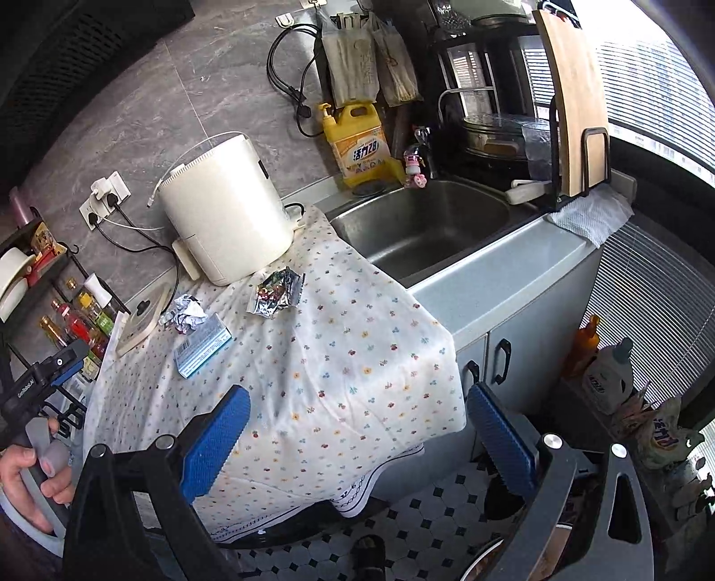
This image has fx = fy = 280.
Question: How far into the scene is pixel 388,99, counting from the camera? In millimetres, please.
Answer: 544 mm

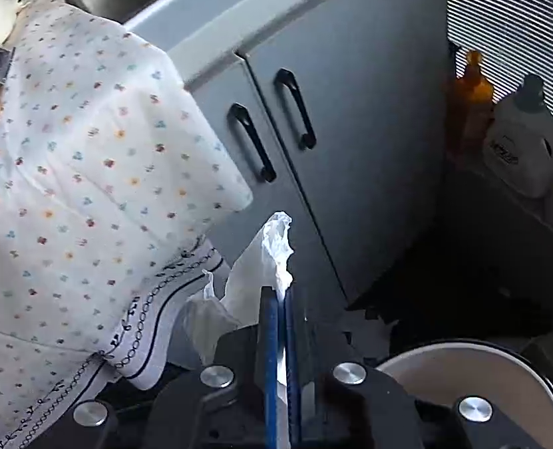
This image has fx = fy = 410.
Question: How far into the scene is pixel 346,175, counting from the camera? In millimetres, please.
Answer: 599 mm

